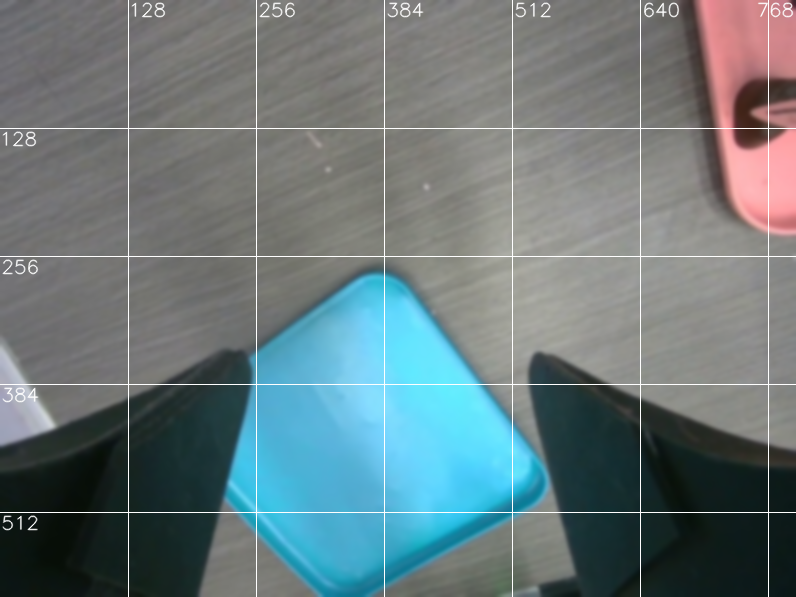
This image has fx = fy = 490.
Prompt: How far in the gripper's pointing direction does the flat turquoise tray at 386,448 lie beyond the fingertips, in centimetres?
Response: 5 centimetres

